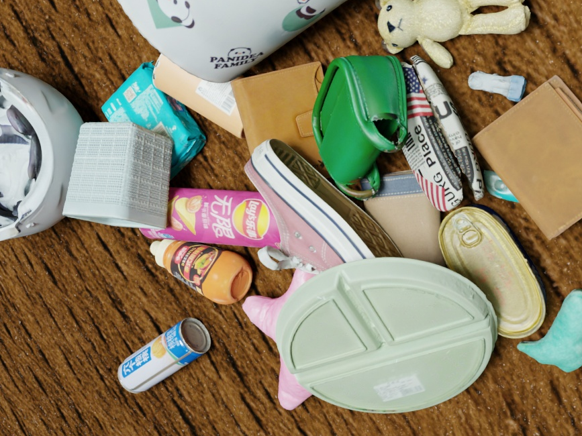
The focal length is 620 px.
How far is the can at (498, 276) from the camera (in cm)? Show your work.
Edges: (450, 211), (540, 327)
True size ~ 15.4 cm
Size in pixels = sqrt((540 - 450)**2 + (327 - 211)**2) = 147 px
Depth = focal length * true size / size in pixels = 620 * 15.4 / 147 = 65.0 cm
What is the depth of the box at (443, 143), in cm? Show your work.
Edges: (413, 57), (477, 200)
True size ~ 15.9 cm
Size in pixels = sqrt((477 - 413)**2 + (200 - 57)**2) = 157 px
Depth = focal length * true size / size in pixels = 620 * 15.9 / 157 = 62.8 cm
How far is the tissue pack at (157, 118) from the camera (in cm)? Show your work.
Edges: (122, 83), (195, 156)
True size ~ 13.1 cm
Size in pixels = sqrt((195 - 122)**2 + (156 - 83)**2) = 103 px
Depth = focal length * true size / size in pixels = 620 * 13.1 / 103 = 78.9 cm
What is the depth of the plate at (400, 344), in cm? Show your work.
Edges: (276, 335), (497, 335)
True size ~ 22.8 cm
Size in pixels = 497 - 276 = 221 px
Depth = focal length * true size / size in pixels = 620 * 22.8 / 221 = 64.0 cm
